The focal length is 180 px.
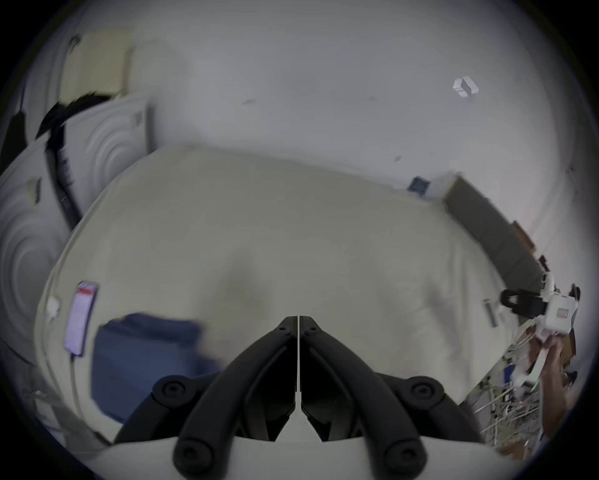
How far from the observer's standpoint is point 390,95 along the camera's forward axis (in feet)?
1.298

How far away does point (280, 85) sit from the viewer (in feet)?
1.368
